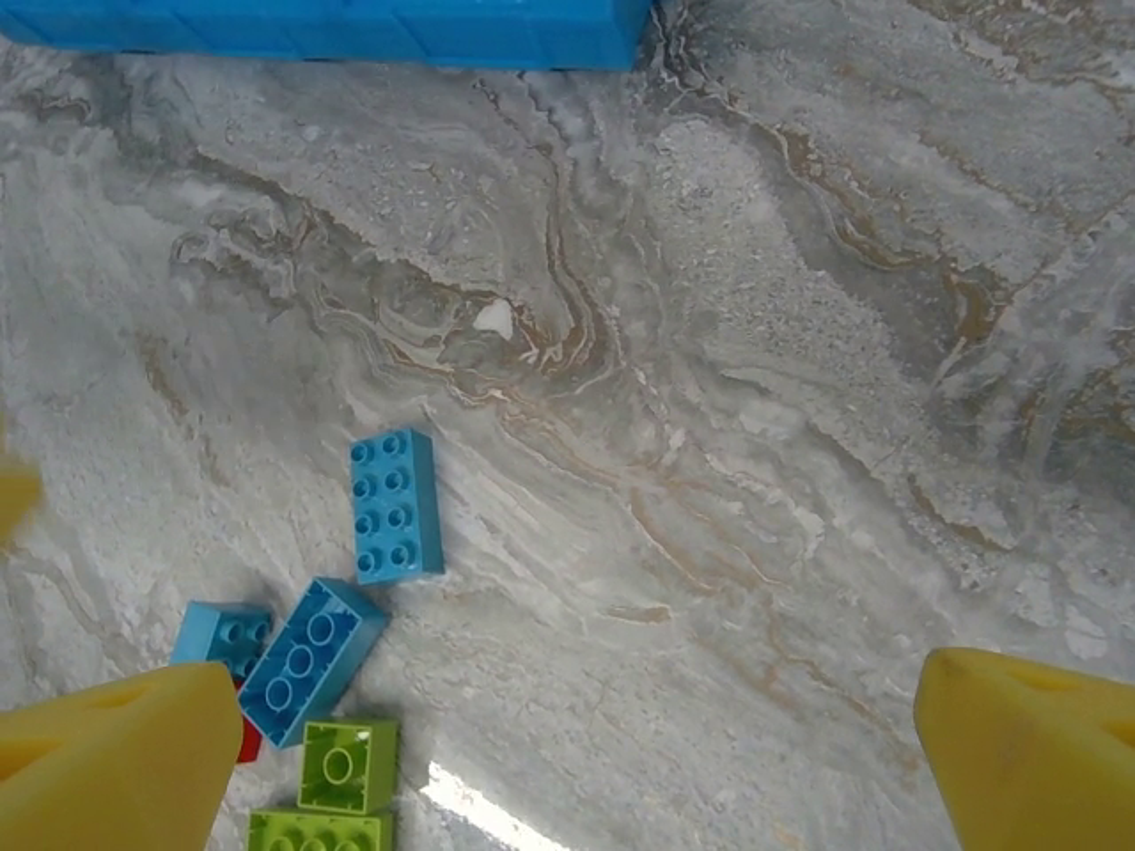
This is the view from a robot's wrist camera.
Width of the square green brick @ 348,775 please.
Answer: The true width of the square green brick @ 348,775 is 3.7 centimeters.
Quick check: the light blue brick @ 305,672 wider than 2.2 centimeters? True or false?
Answer: True.
What's the overall length of the light blue brick @ 305,672?
Answer: Taking its longest dimension, the light blue brick @ 305,672 measures about 6.8 centimeters.
